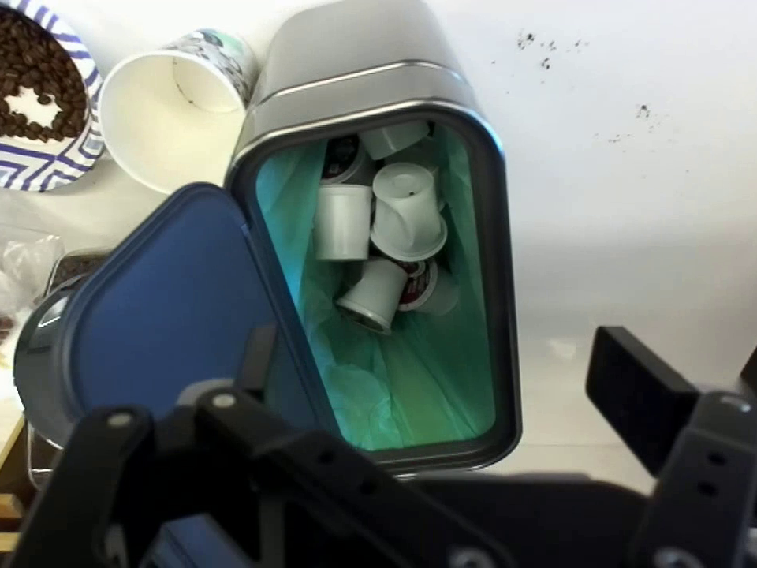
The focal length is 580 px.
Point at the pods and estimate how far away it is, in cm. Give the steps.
Position in the image: (407, 209)
Endpoints: (407, 262), (411, 162)
Span in the image = √((411 − 407)² + (262 − 162)²) = 100 px
True span ≈ 6.1 cm
Distance from the camera = focal length × true span ÷ span in the image = 580 × 6.1 ÷ 100 = 35.4 cm
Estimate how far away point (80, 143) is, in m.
0.44
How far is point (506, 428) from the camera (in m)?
0.35
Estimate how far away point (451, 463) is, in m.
0.37
